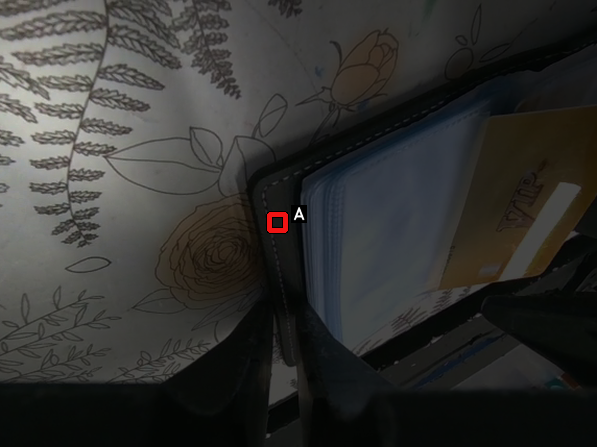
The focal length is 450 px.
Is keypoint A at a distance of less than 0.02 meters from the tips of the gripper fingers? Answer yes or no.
No

